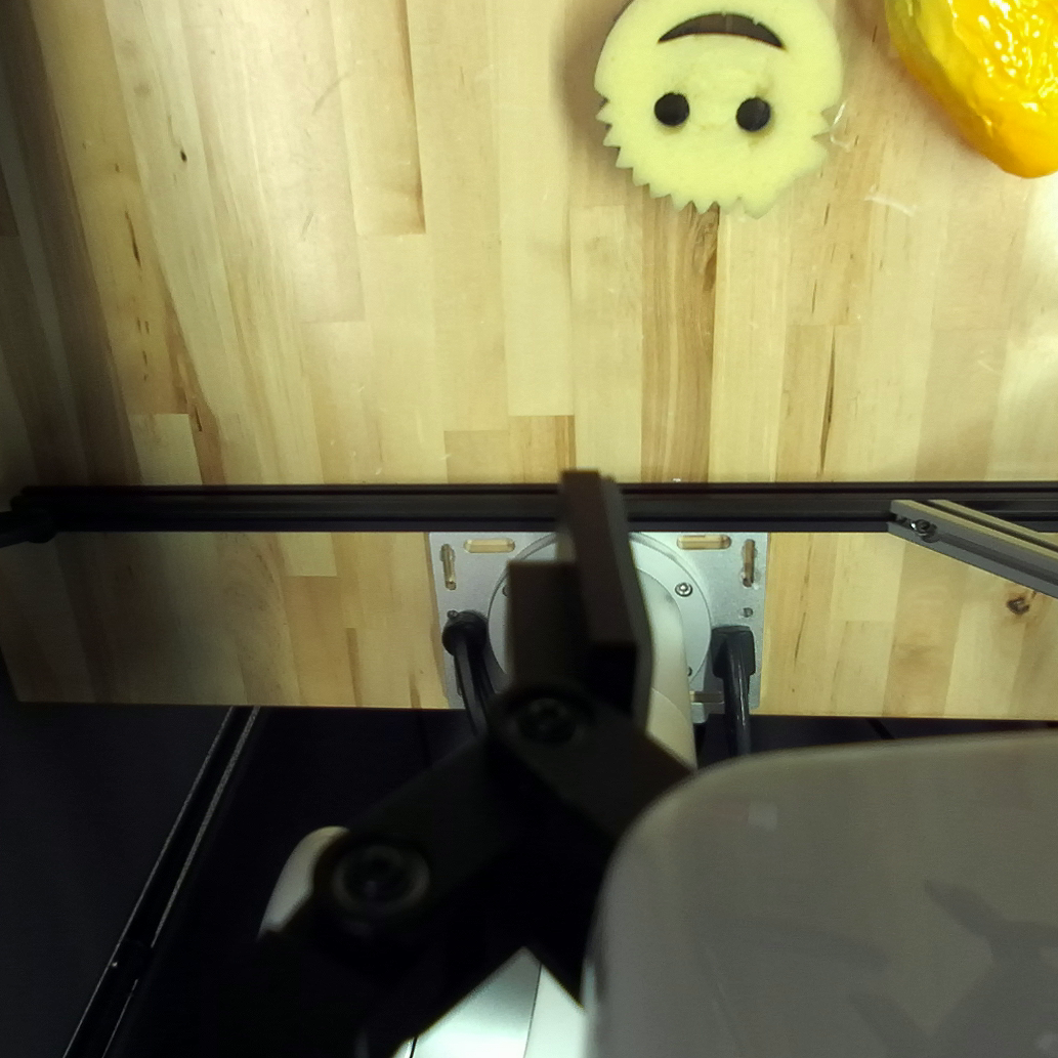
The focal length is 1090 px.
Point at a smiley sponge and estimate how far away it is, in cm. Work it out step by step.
Pixel: (719, 53)
Opposite edges: (596, 72), (839, 96)
Size in the image = √((839 - 596)² + (96 - 72)²) = 244 px
True size ≈ 10.1 cm
Distance = focal length · true size / size in the image = 1090 · 10.1 / 244 = 45.1 cm
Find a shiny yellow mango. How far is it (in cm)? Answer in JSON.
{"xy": [992, 38], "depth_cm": 42.8}
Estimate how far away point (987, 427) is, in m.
0.552
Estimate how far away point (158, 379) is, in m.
0.592
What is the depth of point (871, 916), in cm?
6.7
